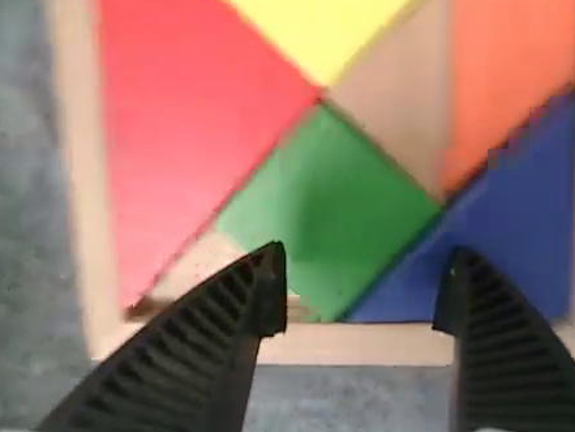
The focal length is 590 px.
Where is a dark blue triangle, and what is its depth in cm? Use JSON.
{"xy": [513, 214], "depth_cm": 13.2}
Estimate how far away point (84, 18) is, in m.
0.136
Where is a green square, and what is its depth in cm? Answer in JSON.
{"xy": [342, 208], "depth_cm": 13.8}
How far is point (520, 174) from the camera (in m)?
0.129
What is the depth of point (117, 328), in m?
0.149
